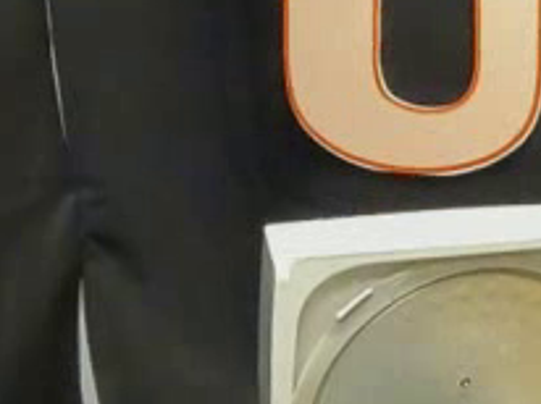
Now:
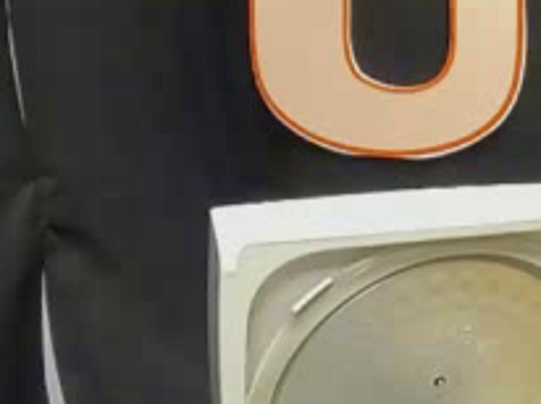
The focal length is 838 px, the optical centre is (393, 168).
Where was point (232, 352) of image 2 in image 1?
[282, 356]
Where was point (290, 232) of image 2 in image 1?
[336, 246]
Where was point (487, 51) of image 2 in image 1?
[509, 74]
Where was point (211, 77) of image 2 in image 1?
[245, 96]
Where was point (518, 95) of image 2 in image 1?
[538, 117]
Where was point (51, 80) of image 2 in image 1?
[91, 95]
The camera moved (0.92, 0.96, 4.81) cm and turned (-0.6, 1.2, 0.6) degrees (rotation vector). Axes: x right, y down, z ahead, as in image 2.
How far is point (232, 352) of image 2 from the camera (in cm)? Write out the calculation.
Same point in image 1: (282, 356)
Lens distortion: too large to triangulate
Depth ≈ 36.4 cm
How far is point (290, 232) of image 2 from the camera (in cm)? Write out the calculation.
Same point in image 1: (336, 246)
Lens distortion: too large to triangulate
Depth ≈ 36.2 cm
